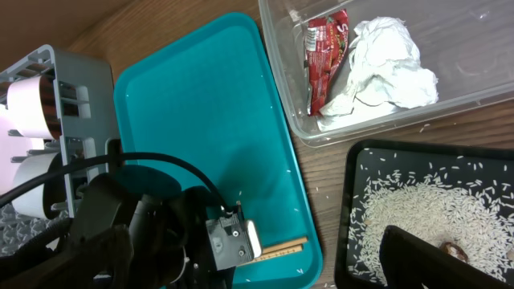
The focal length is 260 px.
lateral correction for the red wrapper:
0.090 m to the right
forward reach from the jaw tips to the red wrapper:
0.291 m
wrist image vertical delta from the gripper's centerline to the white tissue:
0.017 m up
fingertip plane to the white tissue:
0.228 m
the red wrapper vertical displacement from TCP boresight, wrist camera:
0.067 m up
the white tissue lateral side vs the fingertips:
right
